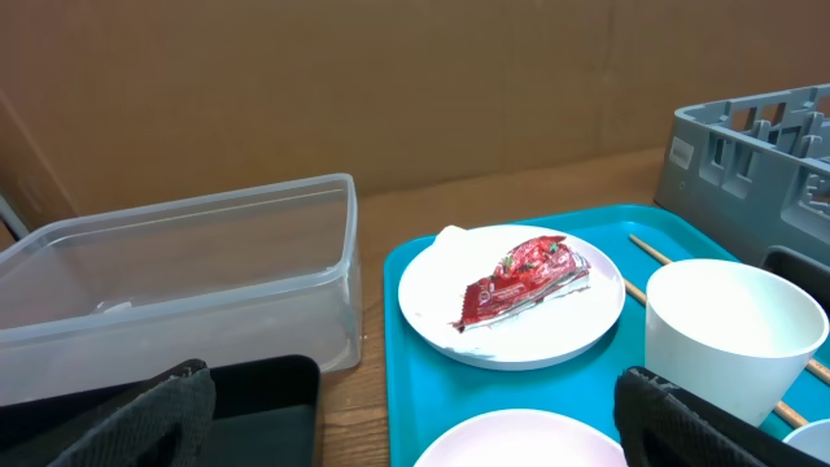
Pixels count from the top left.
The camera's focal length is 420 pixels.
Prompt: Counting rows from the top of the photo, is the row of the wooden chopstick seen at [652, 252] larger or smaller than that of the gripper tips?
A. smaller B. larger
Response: A

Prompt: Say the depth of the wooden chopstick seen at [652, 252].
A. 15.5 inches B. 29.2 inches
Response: A

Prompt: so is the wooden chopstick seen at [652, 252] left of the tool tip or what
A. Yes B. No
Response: B

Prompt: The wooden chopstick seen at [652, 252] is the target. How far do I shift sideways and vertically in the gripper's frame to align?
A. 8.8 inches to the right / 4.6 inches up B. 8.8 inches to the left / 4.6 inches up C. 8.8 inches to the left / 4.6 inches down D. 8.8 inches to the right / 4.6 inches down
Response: D

